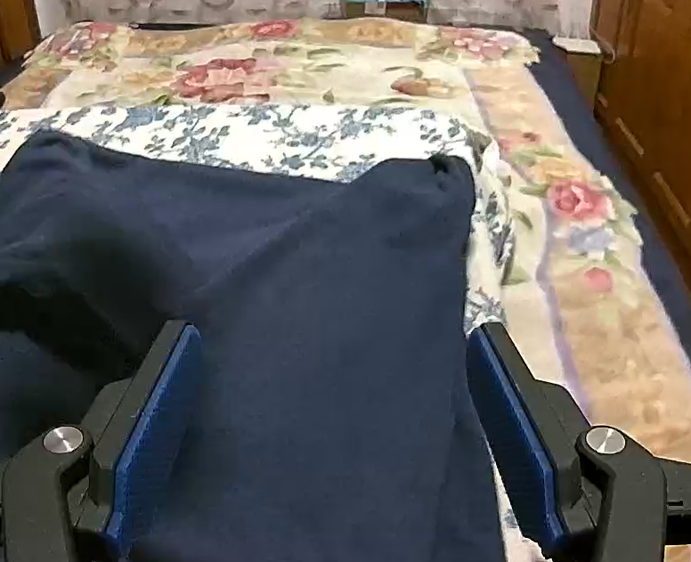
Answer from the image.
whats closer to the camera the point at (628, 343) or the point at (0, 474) point at (0, 474)
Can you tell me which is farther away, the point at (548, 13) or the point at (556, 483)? point at (548, 13)
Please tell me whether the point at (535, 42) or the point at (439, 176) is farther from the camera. point at (535, 42)
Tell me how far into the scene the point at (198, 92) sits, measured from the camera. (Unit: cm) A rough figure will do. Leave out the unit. 113
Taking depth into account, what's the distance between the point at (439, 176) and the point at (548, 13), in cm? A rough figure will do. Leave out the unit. 205
